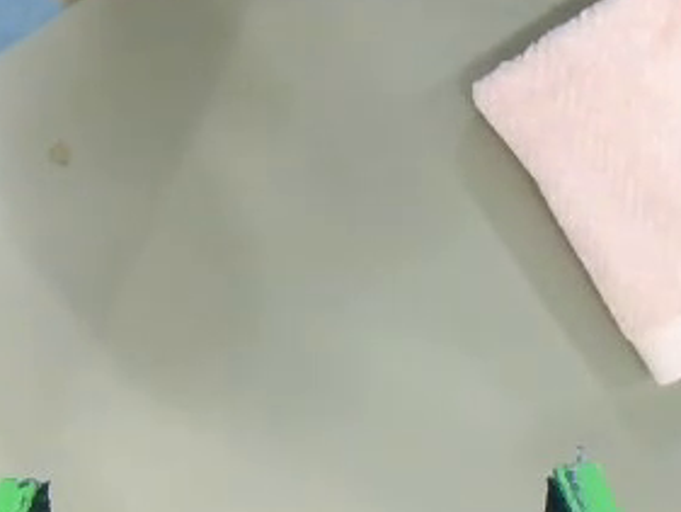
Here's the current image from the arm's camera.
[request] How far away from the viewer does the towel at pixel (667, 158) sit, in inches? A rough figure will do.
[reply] roughly 23 inches
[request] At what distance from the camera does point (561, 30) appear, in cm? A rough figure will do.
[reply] roughly 60 centimeters
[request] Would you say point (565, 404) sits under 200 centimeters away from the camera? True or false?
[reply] true
